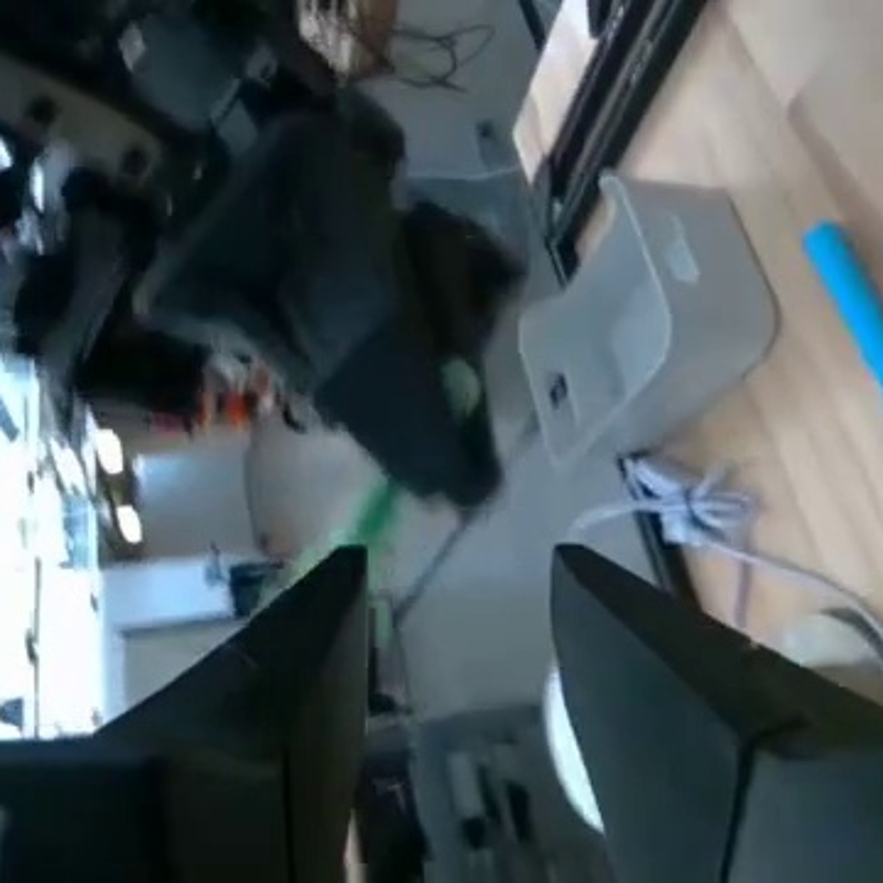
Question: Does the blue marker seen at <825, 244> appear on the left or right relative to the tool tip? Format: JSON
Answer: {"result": "right"}

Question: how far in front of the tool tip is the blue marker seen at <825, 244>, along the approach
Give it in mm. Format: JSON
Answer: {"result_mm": 336}

